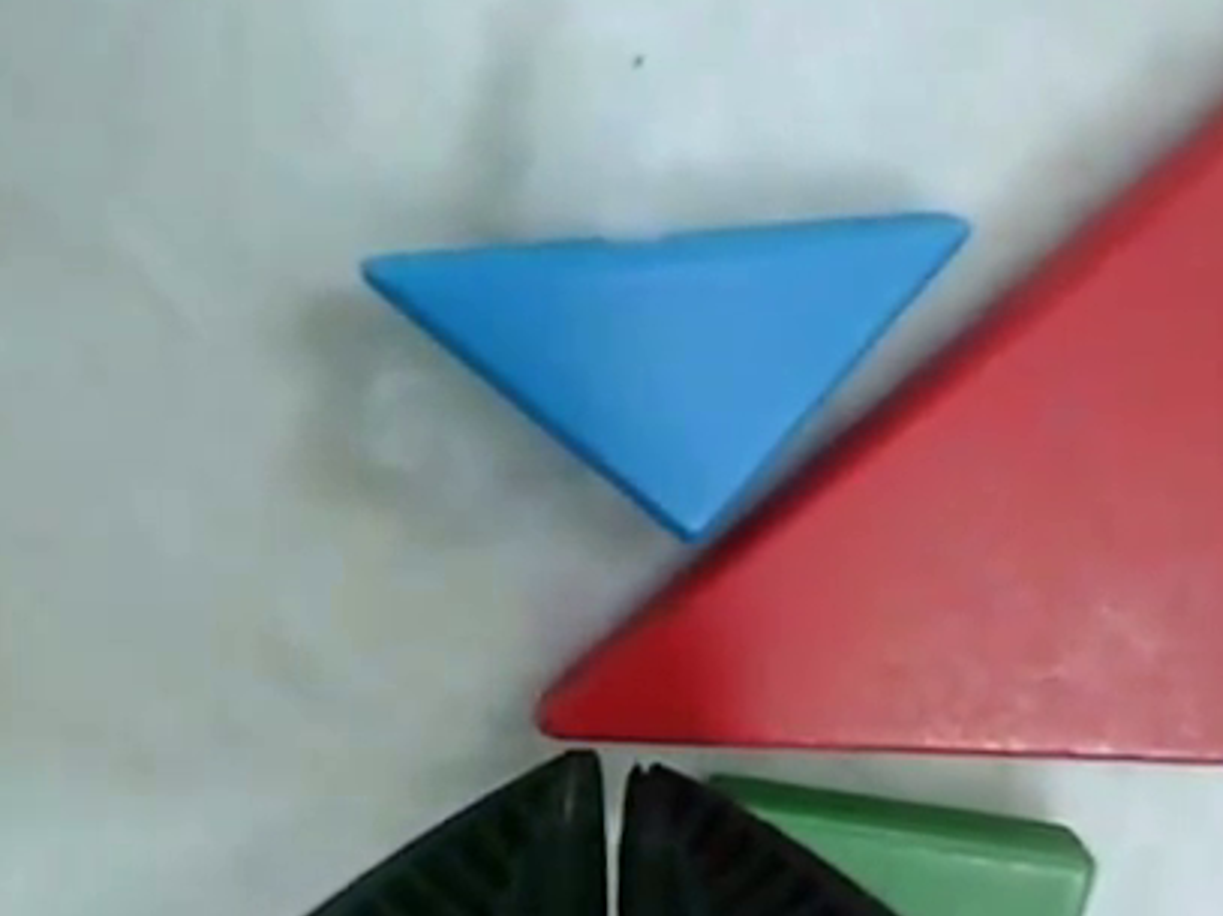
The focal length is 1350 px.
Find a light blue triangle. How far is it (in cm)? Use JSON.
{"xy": [674, 355], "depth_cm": 10.8}
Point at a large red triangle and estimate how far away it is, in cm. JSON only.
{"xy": [1074, 545], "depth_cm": 11.8}
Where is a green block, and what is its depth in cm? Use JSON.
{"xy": [993, 887], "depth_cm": 12.8}
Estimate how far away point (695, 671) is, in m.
0.119
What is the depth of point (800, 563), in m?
0.117
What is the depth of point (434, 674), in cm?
12.4
